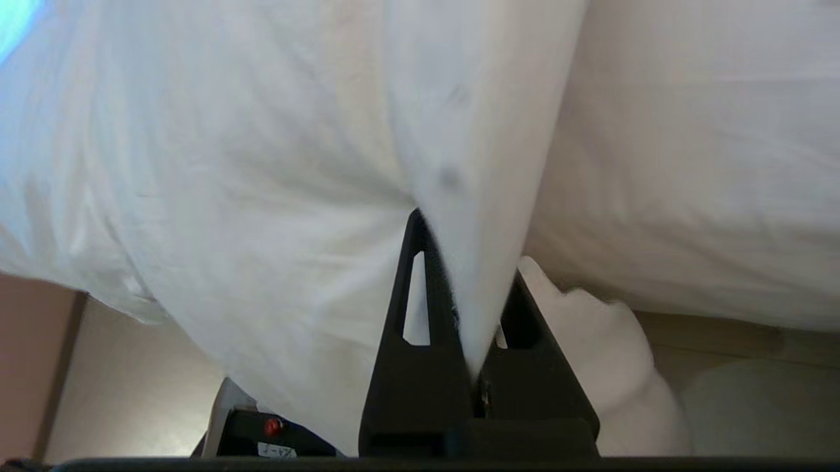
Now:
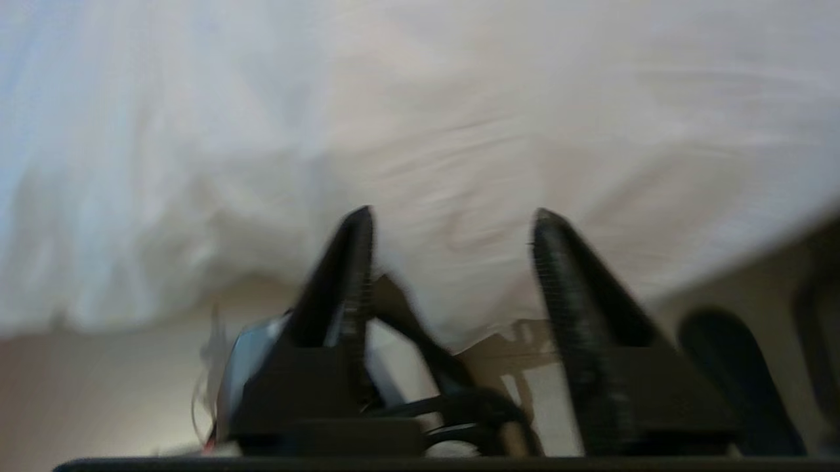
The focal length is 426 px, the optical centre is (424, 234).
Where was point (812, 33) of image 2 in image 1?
out of view
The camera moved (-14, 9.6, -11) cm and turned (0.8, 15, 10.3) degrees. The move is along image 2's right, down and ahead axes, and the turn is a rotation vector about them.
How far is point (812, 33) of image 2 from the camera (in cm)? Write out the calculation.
Match in image 1: out of view, so can't triangulate
Depth ≈ 25.5 cm
